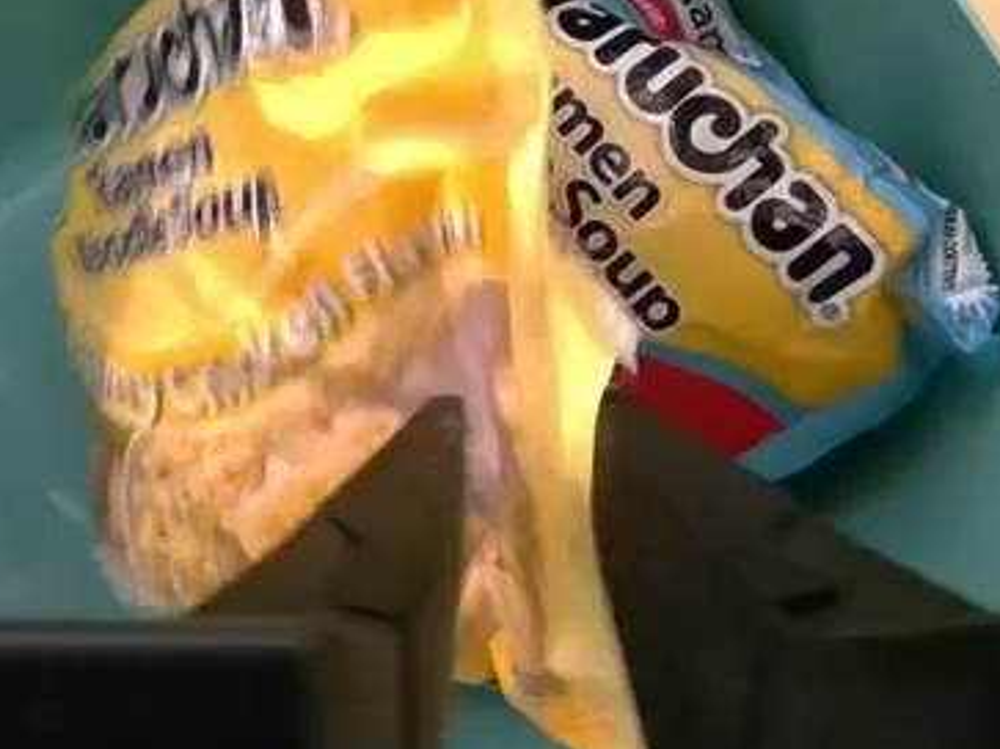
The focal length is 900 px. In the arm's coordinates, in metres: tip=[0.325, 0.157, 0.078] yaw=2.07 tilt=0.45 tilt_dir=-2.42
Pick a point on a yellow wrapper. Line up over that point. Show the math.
Yellow wrapper: at (527, 359)
Spot straight below the gripper: (527, 428)
Gap right in the image ~ 0.000 m
Gap up in the image ~ 0.009 m
Image right, in the arm's axes = (cos(yaw), sin(yaw)) = (cos(2.07), sin(2.07)) = (-0.479, 0.878)
Image up, in the arm's axes = (-sin(yaw), cos(yaw)) = (-0.878, -0.479)
Move = gap right * image right + gap up * image up = 0.000 * (-0.479, 0.878) + 0.009 * (-0.878, -0.479) = (-0.008, -0.004) m
Target = tip + move = (0.325, 0.157) + (-0.008, -0.004) = (0.317, 0.153) m
Distance to move = sqrt((-0.008)**2 + (-0.004)**2) = 0.009 m
Already lined up (within 0.02 m)? 0.009 < 0.02, so yes
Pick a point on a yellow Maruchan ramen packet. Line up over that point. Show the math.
Yellow Maruchan ramen packet: at (304, 183)
Spot straight below the gripper: (527, 428)
Gap right in the image ~ -0.032 m
Gap up in the image ~ 0.035 m
Image right, in the arm's axes = (cos(yaw), sin(yaw)) = (cos(2.07), sin(2.07)) = (-0.479, 0.878)
Image up, in the arm's axes = (-sin(yaw), cos(yaw)) = (-0.878, -0.479)
Move = gap right * image right + gap up * image up = -0.032 * (-0.479, 0.878) + 0.035 * (-0.878, -0.479) = (-0.015, -0.045) m
Target = tip + move = (0.325, 0.157) + (-0.015, -0.045) = (0.310, 0.112) m
Distance to move = sqrt((-0.015)**2 + (-0.045)**2) = 0.047 m
Already lined up (within 0.02 m)? 0.047 >= 0.02, so no
